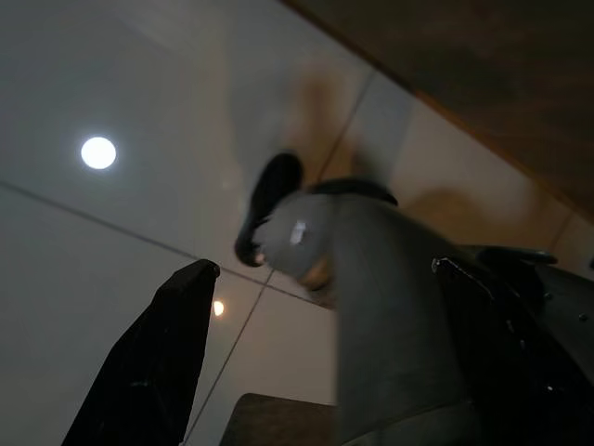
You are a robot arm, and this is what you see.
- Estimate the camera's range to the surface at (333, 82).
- About 59.3 centimeters.
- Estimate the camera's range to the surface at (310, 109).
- About 59.5 centimeters.
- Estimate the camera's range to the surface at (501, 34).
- About 37.0 centimeters.
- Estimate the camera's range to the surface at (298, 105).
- About 58.8 centimeters.
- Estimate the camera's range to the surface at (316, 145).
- About 61.4 centimeters.
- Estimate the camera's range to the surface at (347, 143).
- About 62.9 centimeters.
